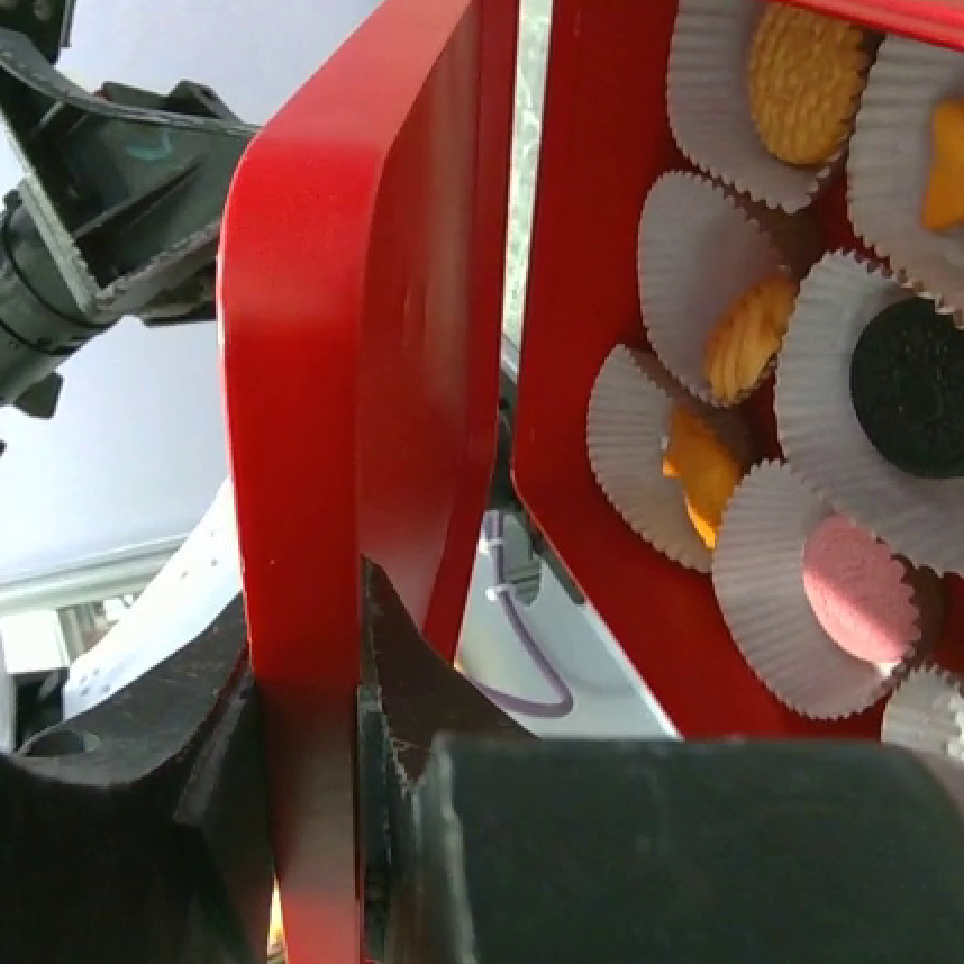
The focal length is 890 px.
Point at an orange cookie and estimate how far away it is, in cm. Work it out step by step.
Pixel: (744, 342)
Endpoints: (712, 390), (787, 278)
Apparent size = √((787 - 712)² + (390 - 278)²) = 135 px
Actual size ≈ 3.8 cm
Distance from the camera = focal length · actual size / apparent size = 890 · 3.8 / 135 = 25.1 cm
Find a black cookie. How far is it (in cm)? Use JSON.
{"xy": [938, 405], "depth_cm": 21.3}
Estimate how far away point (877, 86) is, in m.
0.207
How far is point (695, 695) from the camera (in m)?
0.281
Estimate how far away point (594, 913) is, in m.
0.030
